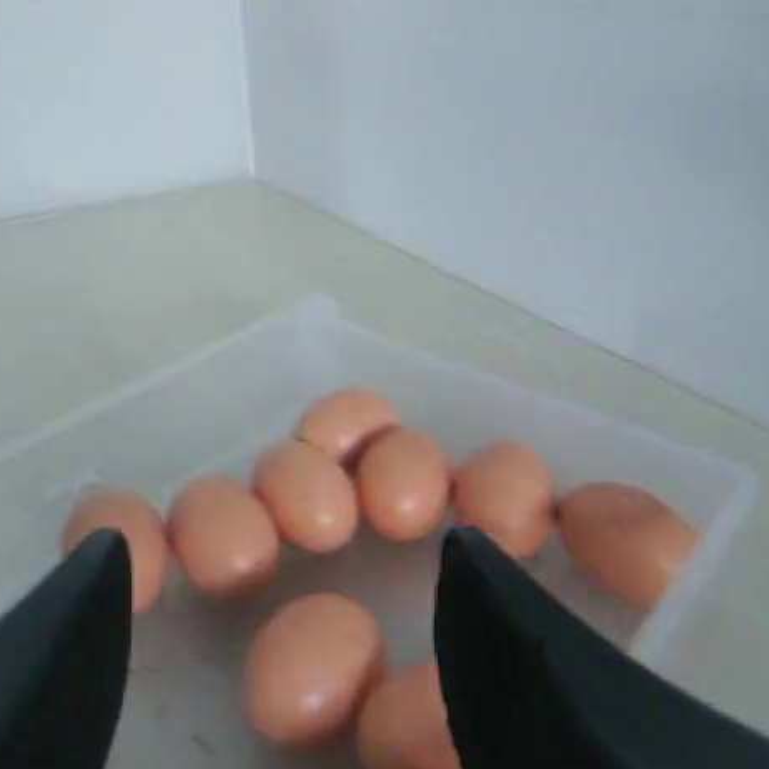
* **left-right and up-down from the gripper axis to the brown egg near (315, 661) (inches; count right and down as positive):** 0.4, 4.4
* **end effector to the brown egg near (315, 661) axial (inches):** 4.5
